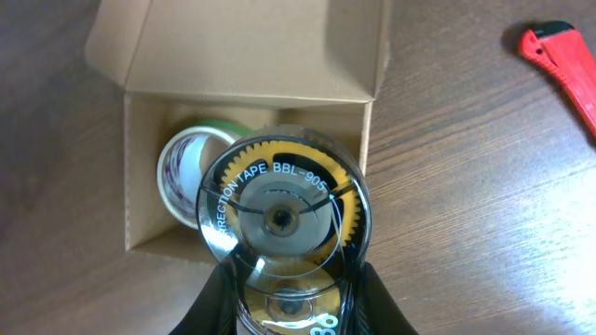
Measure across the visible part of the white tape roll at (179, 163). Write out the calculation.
Actual size ≈ 8.4 cm
Edges: (169, 211), (208, 126)
Apparent size = √((208 - 169)² + (211 - 126)²) = 94 px
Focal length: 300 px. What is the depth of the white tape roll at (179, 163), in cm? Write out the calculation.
Depth = focal length × actual size / apparent size = 300 × 8.4 / 94 = 26.8 cm
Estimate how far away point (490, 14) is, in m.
0.265
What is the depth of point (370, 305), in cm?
6.6
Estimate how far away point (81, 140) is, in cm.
37.6
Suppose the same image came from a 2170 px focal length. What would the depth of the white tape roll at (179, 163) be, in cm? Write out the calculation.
Depth = focal length × actual size / apparent size = 2170 × 8.4 / 94 = 193.9 cm
